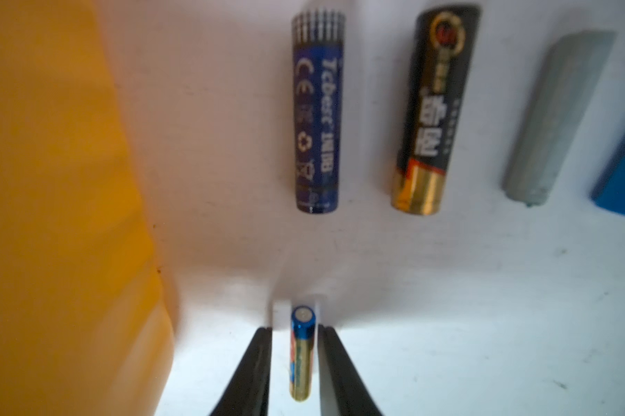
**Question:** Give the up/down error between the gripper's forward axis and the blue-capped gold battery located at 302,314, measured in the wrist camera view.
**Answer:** Up: 0.9 cm.

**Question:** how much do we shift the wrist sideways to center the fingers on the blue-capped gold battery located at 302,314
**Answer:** Right: 0.4 cm.

